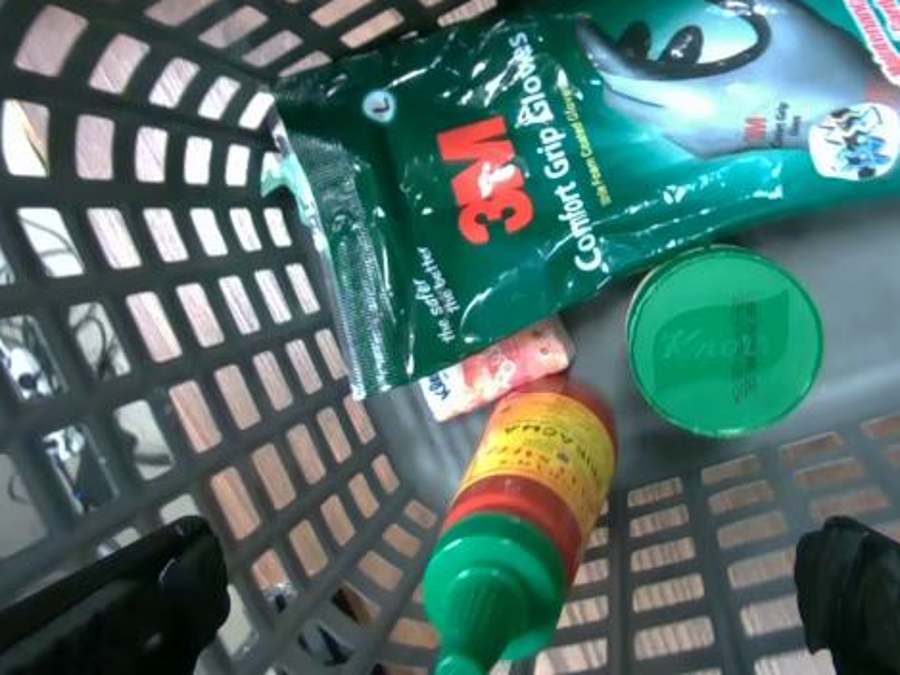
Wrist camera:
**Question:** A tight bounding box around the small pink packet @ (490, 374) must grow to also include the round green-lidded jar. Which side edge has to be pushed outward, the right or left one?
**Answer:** right

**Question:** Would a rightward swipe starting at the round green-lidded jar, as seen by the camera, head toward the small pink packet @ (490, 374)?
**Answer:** no

